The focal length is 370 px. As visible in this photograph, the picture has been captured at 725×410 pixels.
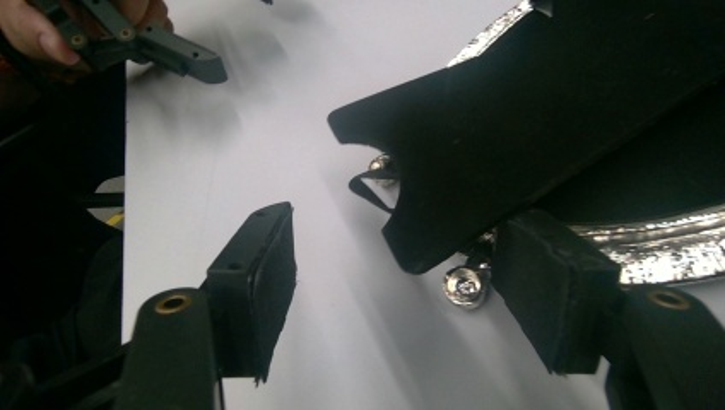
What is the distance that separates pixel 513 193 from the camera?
9.4 cm

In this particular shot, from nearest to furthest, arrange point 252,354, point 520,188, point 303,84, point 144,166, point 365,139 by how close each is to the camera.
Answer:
point 252,354, point 520,188, point 365,139, point 303,84, point 144,166

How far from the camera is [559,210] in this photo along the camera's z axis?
0.10m

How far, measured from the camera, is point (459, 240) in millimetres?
94

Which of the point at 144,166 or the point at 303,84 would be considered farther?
the point at 144,166

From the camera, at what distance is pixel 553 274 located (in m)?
0.07

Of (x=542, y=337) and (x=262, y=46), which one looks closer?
(x=542, y=337)

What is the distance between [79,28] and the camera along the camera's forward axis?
0.635 ft

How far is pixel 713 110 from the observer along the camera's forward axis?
0.352ft

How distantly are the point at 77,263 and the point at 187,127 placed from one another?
18.0cm

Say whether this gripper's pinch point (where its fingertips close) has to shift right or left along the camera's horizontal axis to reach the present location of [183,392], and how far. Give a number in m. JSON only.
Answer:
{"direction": "left", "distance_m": 0.032}

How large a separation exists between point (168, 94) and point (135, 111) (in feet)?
0.10

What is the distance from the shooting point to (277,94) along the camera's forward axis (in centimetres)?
21.4

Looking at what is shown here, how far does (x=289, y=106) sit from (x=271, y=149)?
0.03 meters

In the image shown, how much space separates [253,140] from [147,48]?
0.07 metres

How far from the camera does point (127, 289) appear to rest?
184 mm

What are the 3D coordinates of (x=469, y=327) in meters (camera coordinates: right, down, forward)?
(0.032, 0.037, 0.111)

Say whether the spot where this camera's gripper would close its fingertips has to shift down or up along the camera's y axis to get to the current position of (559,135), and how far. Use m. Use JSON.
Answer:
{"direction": "up", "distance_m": 0.027}

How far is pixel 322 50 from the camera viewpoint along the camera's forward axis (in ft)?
0.72

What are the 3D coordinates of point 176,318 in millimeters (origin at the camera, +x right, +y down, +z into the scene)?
(-30, 19, 60)

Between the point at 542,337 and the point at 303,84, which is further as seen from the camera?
the point at 303,84

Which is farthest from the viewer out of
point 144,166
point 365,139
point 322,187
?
point 144,166

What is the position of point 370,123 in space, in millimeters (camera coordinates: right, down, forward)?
(3, -29, 134)

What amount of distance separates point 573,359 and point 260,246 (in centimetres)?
6.3

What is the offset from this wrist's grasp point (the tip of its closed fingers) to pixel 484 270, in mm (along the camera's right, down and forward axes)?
(28, 13, -1)

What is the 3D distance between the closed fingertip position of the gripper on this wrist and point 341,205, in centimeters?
4.6

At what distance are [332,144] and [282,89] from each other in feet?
0.21
